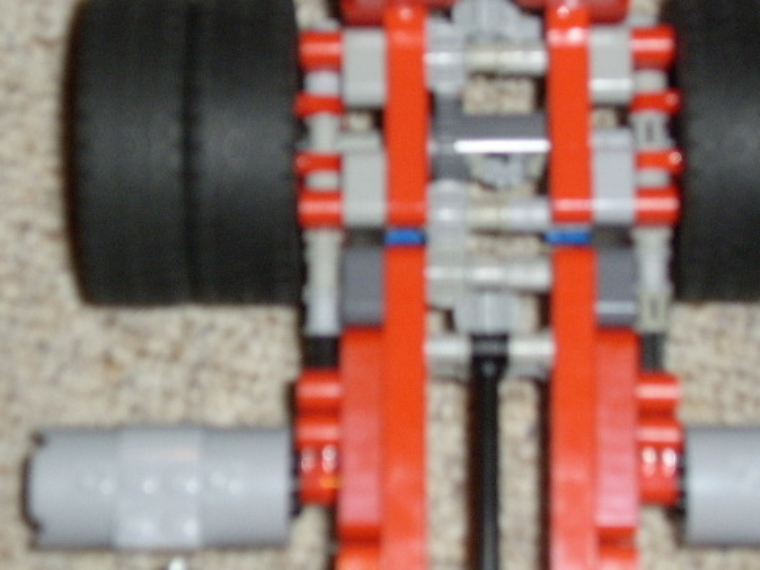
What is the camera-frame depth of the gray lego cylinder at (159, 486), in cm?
33.9
